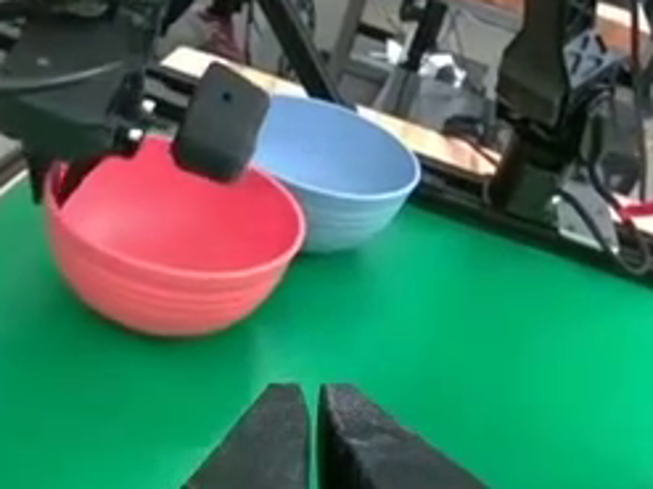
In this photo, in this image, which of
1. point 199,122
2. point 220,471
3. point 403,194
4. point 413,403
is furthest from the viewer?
point 403,194

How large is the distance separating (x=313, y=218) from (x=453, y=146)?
340 millimetres

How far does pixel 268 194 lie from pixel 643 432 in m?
0.28

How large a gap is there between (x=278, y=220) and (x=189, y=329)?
104mm

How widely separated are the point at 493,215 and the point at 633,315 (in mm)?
139

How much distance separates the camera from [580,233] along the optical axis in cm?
75.5

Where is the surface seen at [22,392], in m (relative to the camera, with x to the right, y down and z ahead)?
(-0.156, 0.076, 0.426)

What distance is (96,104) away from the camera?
0.37 meters

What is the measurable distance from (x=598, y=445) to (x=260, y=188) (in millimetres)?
261

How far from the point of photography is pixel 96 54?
15.09 inches

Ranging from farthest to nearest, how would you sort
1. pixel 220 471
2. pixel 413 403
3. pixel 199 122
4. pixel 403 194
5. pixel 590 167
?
pixel 590 167, pixel 403 194, pixel 413 403, pixel 199 122, pixel 220 471

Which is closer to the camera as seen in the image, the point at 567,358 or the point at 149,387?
the point at 149,387

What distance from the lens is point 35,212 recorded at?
57.4 cm

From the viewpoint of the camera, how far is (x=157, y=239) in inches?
21.87

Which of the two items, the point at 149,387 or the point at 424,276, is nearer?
the point at 149,387

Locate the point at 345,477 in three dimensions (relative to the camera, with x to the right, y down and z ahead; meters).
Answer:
(0.002, 0.023, 0.083)

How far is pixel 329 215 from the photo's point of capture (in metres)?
0.58

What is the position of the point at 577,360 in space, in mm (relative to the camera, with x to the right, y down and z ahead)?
(171, 81, 608)

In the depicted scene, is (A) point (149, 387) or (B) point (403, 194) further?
(B) point (403, 194)

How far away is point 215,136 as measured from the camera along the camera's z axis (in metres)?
0.43

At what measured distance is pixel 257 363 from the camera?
502mm

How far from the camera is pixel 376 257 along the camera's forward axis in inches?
25.80

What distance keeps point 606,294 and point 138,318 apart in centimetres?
40.4
